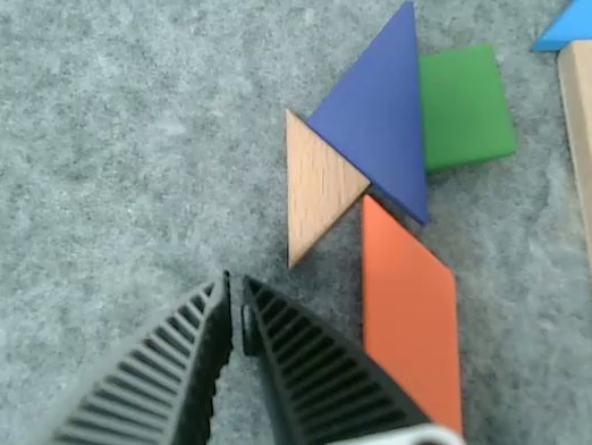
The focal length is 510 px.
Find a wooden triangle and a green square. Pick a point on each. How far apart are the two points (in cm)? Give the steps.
Wooden triangle: at (316, 183), depth ≈ 13.5 cm
Green square: at (468, 105), depth ≈ 14.3 cm
Offset in the image plane ≈ 4.8 cm
Depth offset = 14.3 - 13.5 = 0.8 cm
Straight-line distance = √(offset in the image plane² + depth offset²) = √(4.8² + 0.8²) = 4.9 cm
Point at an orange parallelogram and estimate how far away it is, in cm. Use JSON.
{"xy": [409, 309], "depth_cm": 12.8}
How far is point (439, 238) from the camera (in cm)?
14.5
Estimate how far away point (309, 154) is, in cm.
13.7
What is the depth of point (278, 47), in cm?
15.8
